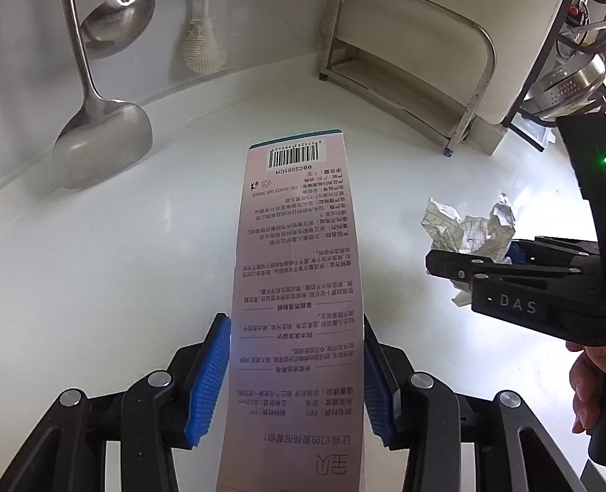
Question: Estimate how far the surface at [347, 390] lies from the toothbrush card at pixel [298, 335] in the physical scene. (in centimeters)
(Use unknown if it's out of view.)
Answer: 2.7

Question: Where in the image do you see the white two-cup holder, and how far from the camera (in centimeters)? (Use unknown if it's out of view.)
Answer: unknown

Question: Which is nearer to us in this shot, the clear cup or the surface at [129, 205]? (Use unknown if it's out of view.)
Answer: unknown

